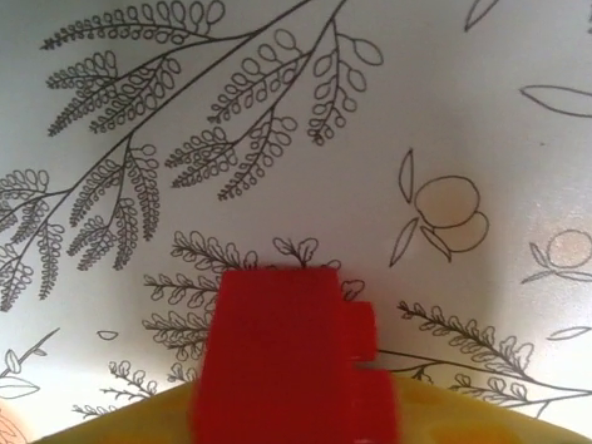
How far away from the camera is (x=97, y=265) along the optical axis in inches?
3.53

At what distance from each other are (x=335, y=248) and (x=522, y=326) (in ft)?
0.11

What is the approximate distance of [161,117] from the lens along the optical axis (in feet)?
0.25

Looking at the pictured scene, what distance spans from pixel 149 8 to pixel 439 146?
0.05 m

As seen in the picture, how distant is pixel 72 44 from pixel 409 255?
6.2cm

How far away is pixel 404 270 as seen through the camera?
81 mm

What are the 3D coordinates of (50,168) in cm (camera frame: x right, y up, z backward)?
(-4.2, 0.9, -8.3)

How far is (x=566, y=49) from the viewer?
0.208ft

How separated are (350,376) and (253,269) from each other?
2.9cm

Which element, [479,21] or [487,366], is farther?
[487,366]

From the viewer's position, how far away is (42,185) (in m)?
0.08

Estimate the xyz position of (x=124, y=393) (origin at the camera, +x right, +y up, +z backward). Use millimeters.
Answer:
(-36, -36, -103)

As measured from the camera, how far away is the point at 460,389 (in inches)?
3.52

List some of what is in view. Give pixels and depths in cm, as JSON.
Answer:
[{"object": "small red plastic brick", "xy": [291, 393], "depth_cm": 5.9}]

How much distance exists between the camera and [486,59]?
6.5 cm

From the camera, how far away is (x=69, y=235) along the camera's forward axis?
88 millimetres
